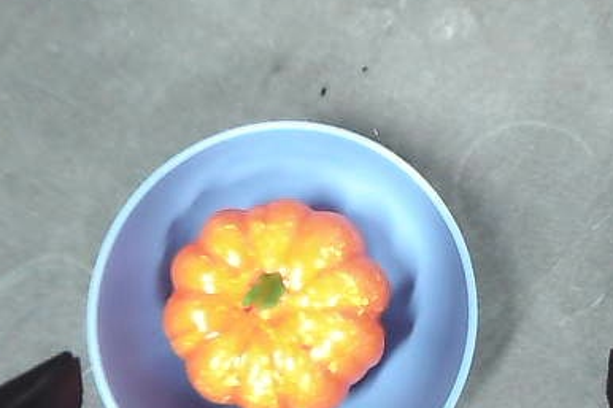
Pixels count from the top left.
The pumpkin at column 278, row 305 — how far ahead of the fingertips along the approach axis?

4.5 inches.

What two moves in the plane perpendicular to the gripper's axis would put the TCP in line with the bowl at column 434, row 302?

Right: 1.4 inches and down: 2.5 inches.

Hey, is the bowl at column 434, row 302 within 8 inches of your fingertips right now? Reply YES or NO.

YES.

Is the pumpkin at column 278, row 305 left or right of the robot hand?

Left.

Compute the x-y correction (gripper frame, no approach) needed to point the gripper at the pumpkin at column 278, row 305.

Left: 0.9 inches and down: 2.0 inches.

